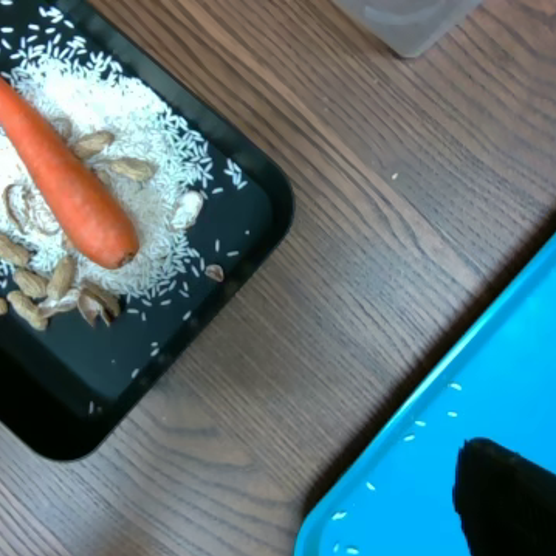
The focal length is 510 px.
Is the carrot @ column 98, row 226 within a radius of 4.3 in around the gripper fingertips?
no
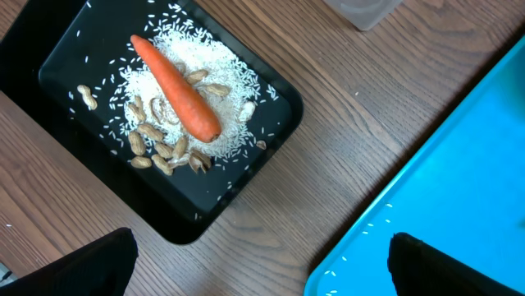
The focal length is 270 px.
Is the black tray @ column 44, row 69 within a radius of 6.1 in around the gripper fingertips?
no
